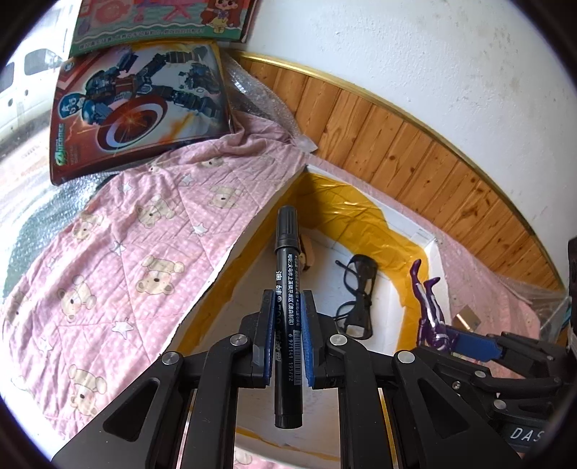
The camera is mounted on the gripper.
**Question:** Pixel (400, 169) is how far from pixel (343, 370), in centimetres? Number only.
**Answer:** 59

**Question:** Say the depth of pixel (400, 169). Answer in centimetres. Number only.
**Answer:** 53

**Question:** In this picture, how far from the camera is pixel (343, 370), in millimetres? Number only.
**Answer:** 66

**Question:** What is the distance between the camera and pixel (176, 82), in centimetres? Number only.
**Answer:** 36

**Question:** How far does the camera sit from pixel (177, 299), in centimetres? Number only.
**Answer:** 24

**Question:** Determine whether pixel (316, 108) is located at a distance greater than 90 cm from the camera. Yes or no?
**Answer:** no

